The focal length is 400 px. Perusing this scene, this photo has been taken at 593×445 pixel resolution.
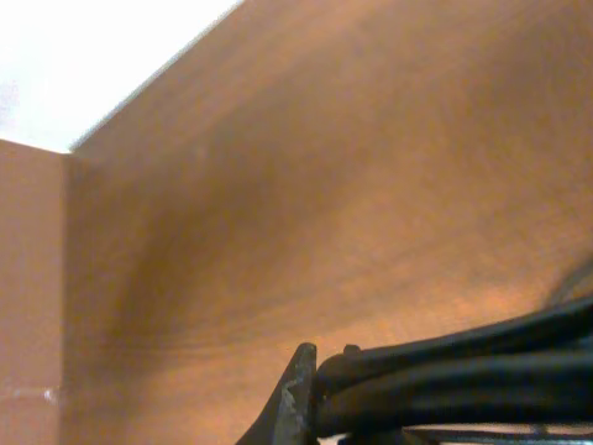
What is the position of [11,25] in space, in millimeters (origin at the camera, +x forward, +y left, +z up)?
(526, 347, 242)

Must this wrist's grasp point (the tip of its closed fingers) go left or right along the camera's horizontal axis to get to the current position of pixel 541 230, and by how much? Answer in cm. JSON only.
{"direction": "right", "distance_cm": 15.7}

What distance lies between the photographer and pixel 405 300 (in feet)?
1.015

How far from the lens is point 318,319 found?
36.2 centimetres

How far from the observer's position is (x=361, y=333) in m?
0.331

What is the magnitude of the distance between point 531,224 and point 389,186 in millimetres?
116

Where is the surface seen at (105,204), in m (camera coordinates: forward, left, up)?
(0.658, 0.296, 0.028)

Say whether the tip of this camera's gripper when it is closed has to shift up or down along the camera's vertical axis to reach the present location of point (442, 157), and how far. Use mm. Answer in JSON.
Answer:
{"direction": "up", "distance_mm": 85}

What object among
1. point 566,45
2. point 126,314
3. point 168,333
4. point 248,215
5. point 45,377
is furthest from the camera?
point 45,377

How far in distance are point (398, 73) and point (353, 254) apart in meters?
0.164

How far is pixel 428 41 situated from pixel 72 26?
0.453m

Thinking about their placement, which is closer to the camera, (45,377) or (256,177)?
(256,177)

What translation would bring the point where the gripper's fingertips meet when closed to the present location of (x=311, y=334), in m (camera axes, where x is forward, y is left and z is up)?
(0.269, -0.006, -0.067)

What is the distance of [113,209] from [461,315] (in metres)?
0.543

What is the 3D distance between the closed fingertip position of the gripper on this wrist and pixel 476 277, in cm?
21.9

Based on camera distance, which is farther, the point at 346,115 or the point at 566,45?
the point at 346,115

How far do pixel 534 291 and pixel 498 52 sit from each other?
0.181 meters

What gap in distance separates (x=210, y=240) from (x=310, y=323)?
17.3 centimetres

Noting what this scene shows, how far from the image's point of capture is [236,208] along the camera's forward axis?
0.456 m

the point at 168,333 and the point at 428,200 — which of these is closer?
the point at 428,200

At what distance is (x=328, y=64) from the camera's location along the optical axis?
0.402 metres

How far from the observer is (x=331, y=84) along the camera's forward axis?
1.295 ft

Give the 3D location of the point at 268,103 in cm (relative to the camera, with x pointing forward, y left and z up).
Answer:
(45.0, 3.0, 13.2)

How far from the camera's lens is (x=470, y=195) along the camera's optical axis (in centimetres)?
28.9

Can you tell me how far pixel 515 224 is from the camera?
0.265m

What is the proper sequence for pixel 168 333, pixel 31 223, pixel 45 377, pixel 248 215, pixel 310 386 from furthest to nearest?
1. pixel 31 223
2. pixel 45 377
3. pixel 168 333
4. pixel 248 215
5. pixel 310 386

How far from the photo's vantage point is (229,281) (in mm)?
446
